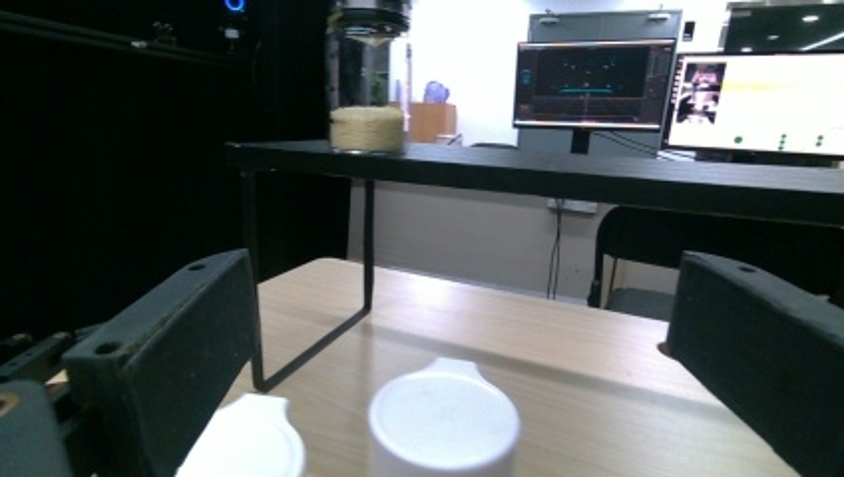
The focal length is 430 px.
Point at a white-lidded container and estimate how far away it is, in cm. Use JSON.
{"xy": [444, 418], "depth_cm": 16.9}
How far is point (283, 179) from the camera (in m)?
1.619
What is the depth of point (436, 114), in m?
4.538
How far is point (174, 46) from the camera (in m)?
1.262
